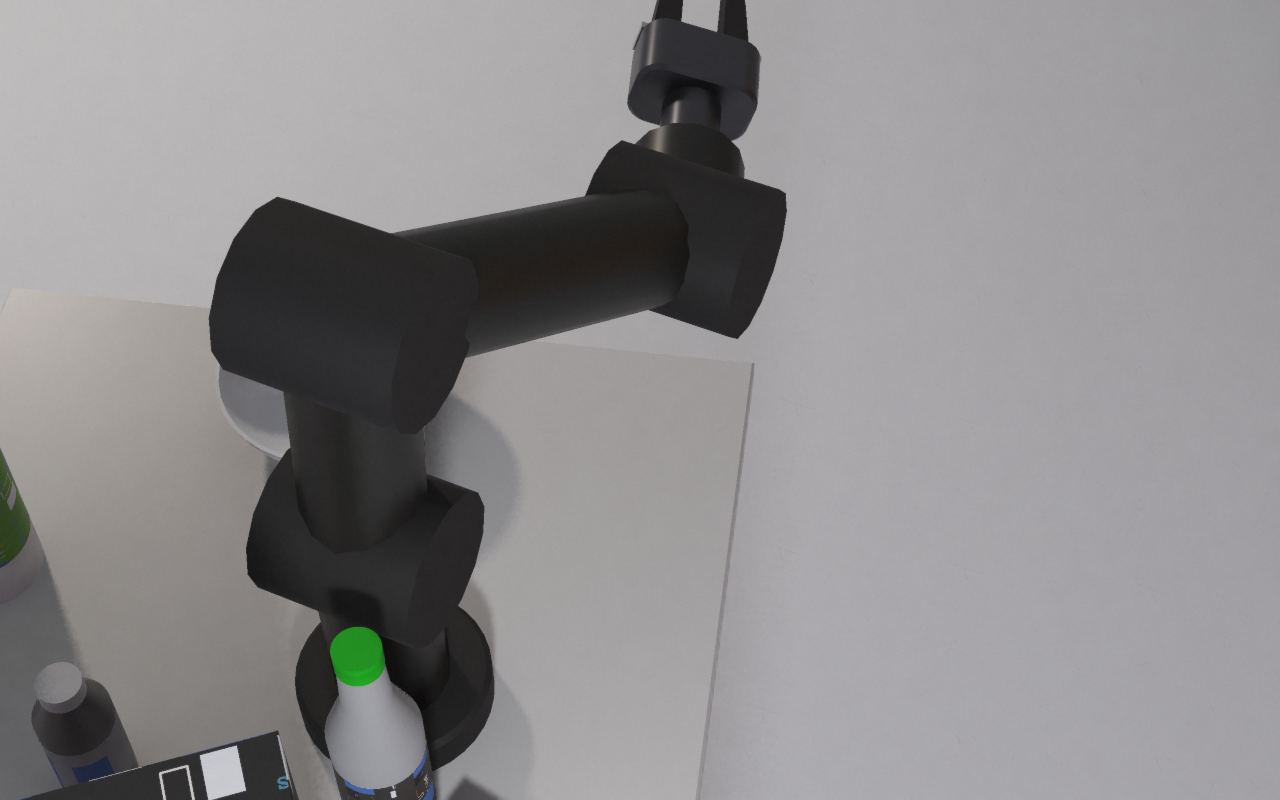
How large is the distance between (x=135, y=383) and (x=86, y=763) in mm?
368

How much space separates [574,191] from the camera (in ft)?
8.603

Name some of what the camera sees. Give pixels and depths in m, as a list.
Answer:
- bottle (79, 726): 1.290 m

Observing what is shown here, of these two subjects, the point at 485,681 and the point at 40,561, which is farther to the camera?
the point at 40,561

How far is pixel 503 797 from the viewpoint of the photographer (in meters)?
1.363

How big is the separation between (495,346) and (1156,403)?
141.1cm

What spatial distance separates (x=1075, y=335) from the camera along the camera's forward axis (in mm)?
2470

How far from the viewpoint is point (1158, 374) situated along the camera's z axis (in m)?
2.432

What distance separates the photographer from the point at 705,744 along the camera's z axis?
1.389 meters

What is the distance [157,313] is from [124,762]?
0.420 metres

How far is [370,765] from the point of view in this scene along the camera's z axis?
48.04 inches

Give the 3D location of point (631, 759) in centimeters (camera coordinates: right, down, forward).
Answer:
(-0.6, 24.5, 138.0)

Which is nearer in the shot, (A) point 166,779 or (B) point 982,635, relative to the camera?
(A) point 166,779

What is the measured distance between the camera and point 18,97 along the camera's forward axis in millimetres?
2734

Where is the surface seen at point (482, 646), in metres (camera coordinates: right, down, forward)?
(-0.109, 0.170, 1.395)

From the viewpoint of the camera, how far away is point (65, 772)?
132.4 centimetres

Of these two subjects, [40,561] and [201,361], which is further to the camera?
[201,361]

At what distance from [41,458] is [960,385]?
1.221 metres
